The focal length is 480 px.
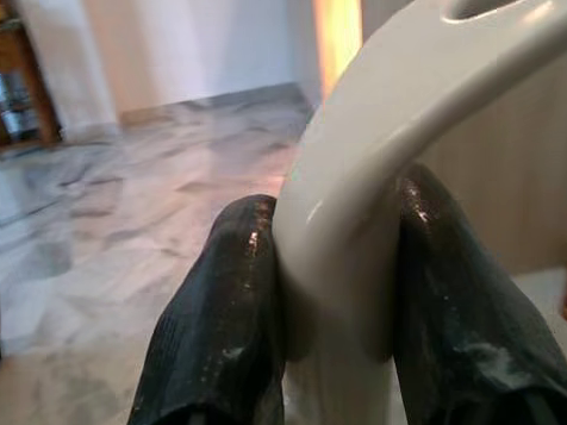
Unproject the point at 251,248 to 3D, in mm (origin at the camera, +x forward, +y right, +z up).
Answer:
(71, -5, -5)

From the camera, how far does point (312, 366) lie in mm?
81

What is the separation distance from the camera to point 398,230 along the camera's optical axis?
0.070m

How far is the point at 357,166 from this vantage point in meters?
0.062

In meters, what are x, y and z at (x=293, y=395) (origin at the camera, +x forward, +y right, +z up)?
(0.089, 0.002, -0.033)

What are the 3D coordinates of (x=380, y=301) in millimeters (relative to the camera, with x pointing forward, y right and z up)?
(74, 15, -13)

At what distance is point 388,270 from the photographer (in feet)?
0.233

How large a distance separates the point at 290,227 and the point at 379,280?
0.015 meters

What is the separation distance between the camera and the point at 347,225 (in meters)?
0.064

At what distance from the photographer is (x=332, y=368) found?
0.266 feet

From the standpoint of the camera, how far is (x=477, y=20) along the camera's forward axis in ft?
0.210

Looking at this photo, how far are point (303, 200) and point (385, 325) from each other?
0.026 m

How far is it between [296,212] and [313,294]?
13 millimetres

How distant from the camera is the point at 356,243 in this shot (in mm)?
66

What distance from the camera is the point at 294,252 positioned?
6.9cm
